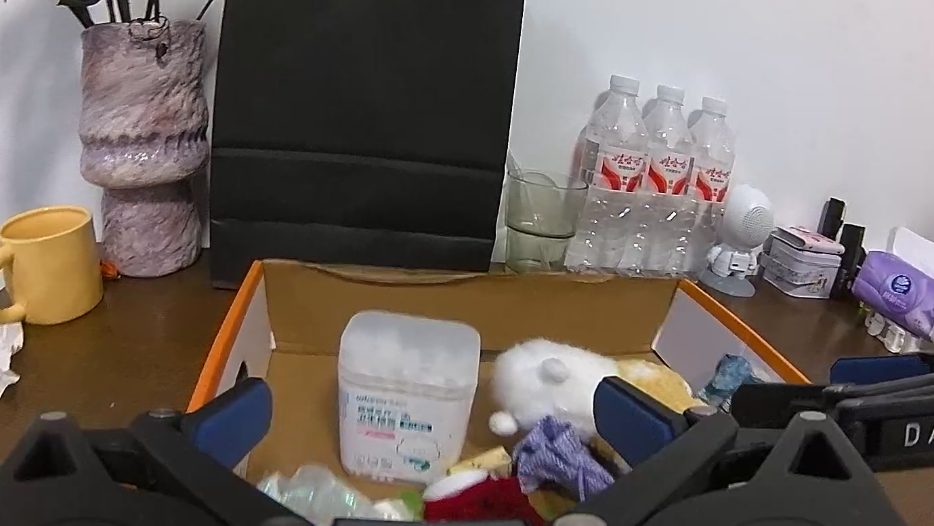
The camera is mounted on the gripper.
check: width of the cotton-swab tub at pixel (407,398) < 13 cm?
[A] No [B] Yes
[B]
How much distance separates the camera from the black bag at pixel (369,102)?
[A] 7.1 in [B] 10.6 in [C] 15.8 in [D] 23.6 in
[C]
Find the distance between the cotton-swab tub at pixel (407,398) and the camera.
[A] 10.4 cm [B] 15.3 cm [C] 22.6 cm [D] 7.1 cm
[C]
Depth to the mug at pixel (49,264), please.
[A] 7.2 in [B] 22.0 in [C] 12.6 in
[C]
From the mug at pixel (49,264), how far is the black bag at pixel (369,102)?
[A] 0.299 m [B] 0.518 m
[A]
